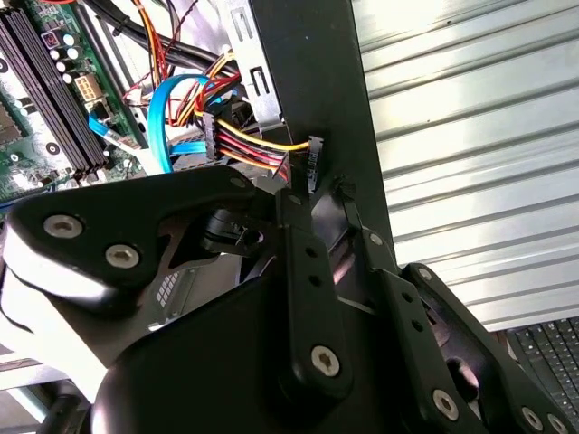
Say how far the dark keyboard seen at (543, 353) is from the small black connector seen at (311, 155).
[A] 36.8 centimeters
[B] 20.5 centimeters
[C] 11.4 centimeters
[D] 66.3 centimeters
[D]
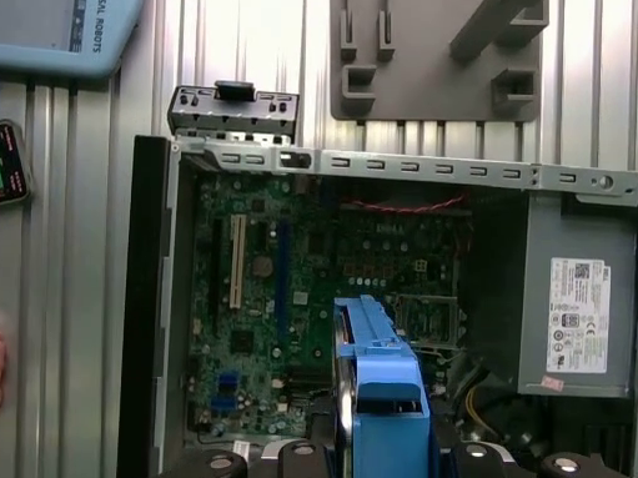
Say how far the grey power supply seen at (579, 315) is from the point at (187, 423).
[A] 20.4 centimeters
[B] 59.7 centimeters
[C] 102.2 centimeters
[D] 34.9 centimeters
[D]
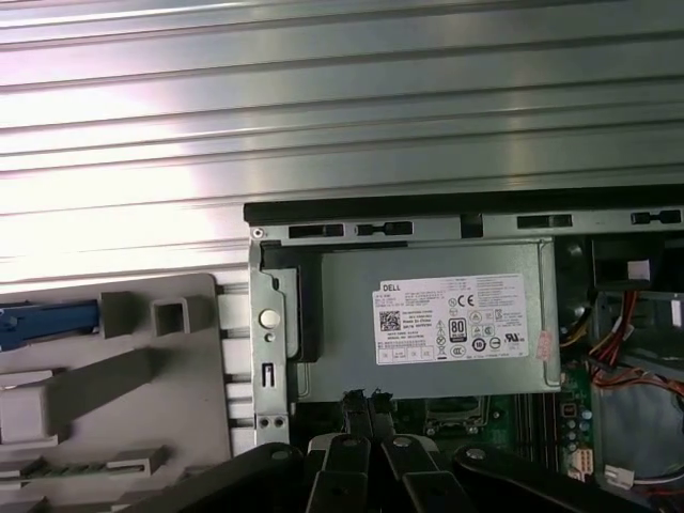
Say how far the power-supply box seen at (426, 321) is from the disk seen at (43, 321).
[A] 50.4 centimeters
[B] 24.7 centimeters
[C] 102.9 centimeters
[B]
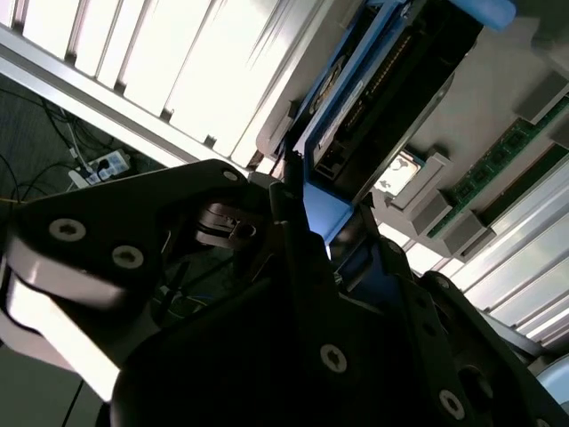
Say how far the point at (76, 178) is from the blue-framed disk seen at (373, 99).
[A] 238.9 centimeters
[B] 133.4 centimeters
[B]
